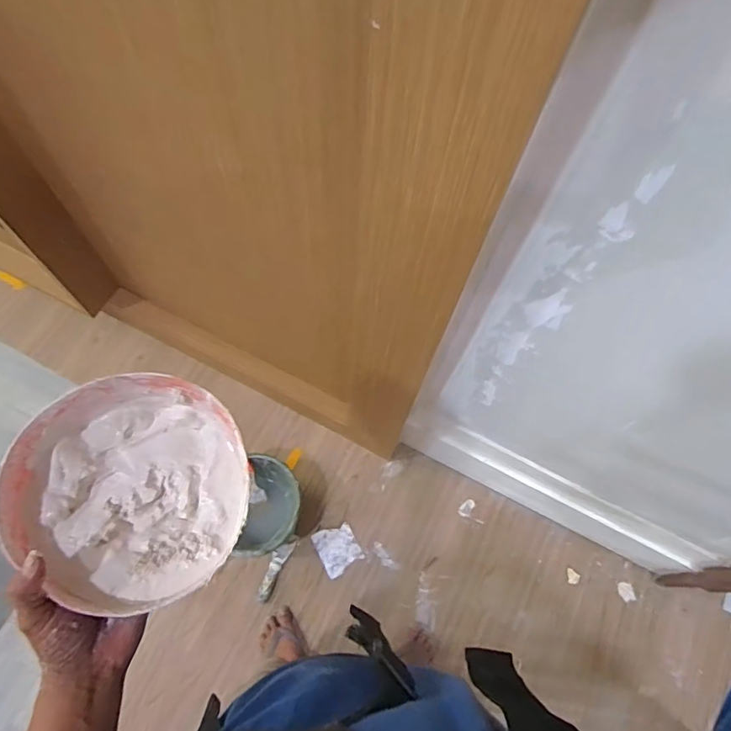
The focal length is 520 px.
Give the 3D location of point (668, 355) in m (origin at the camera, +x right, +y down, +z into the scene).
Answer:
(0.611, -0.019, 1.066)

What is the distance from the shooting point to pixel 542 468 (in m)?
1.25

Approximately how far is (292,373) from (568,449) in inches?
28.48

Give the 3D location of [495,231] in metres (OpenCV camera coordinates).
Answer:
(0.161, -0.165, 0.653)

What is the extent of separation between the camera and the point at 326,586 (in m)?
1.36

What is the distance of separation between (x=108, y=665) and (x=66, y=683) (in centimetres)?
3.3

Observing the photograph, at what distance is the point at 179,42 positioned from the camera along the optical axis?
1.952ft

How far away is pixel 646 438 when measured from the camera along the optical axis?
3.690ft

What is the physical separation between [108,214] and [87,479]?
0.84m

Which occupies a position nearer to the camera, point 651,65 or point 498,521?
point 651,65

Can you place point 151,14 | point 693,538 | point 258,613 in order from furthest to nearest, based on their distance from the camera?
1. point 258,613
2. point 693,538
3. point 151,14

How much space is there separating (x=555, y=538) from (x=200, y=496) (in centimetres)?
119.2

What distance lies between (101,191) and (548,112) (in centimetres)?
94.4

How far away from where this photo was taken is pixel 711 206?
36.85 inches

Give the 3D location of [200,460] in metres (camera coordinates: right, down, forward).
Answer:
(-0.165, 0.095, 0.513)

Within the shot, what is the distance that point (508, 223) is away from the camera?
63.2 centimetres

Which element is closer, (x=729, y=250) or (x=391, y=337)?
(x=391, y=337)

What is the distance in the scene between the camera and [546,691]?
1286 millimetres

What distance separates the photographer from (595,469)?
3.962 ft

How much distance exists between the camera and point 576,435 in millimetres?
1224

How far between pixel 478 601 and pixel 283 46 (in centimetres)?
131.7

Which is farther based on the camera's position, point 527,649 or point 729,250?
point 527,649

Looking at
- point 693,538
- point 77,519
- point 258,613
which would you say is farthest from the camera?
point 258,613
